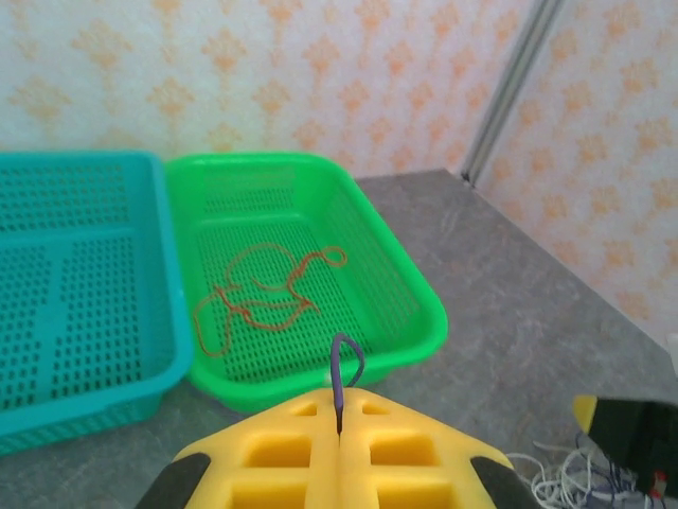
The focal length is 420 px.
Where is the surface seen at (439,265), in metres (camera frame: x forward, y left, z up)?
(0.644, -0.163, -0.016)

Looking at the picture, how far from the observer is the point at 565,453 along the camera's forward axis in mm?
443

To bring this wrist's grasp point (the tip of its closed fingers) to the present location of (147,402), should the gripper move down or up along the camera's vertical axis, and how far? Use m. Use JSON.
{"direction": "down", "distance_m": 0.087}

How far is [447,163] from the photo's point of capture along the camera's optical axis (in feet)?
2.963

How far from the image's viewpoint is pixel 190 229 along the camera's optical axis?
1.897ft

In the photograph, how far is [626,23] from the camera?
0.638 meters

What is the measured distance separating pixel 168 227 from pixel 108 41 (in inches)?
9.29

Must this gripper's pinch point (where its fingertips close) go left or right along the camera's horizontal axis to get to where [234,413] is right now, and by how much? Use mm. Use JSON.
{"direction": "left", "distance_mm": 98}

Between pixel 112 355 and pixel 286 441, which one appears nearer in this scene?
pixel 286 441

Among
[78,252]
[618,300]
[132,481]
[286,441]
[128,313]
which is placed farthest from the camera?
[618,300]

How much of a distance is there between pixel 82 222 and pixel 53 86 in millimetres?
163

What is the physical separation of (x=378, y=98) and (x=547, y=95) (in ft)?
1.080

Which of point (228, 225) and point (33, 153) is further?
point (228, 225)

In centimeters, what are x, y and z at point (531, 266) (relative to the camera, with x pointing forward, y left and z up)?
(68.9, -32.8, -1.9)

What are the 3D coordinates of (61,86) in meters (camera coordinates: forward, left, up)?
(0.475, 0.313, 0.194)

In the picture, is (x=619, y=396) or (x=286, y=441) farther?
(x=619, y=396)

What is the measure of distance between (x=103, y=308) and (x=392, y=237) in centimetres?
34.1

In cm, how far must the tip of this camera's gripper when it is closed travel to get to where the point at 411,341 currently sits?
36.5

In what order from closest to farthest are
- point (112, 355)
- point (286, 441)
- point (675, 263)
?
1. point (286, 441)
2. point (112, 355)
3. point (675, 263)

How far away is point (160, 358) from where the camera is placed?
394 millimetres

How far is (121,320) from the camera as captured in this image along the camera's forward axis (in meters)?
0.453

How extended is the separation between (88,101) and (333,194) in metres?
0.331

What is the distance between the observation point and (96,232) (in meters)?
0.541

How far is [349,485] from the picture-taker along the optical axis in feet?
0.189

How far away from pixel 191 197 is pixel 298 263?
173 mm

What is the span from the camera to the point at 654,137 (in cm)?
63.6

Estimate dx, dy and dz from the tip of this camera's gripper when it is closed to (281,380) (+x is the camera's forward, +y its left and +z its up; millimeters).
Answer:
(243, 44, -66)
